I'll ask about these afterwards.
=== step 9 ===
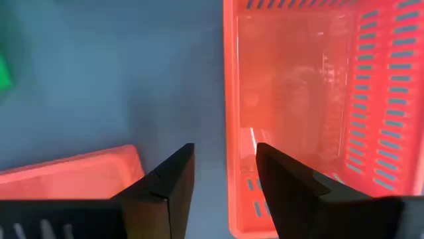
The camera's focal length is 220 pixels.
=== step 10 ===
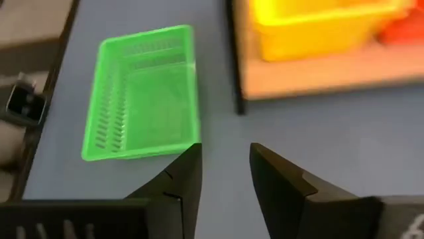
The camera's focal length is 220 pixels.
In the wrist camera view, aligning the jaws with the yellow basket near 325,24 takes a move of 88 millimeters right and 68 millimeters up.
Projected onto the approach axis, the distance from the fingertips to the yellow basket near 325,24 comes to 106 millimeters.
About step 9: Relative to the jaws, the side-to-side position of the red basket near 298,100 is 53 millimeters right.
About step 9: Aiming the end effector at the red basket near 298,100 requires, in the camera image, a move up.
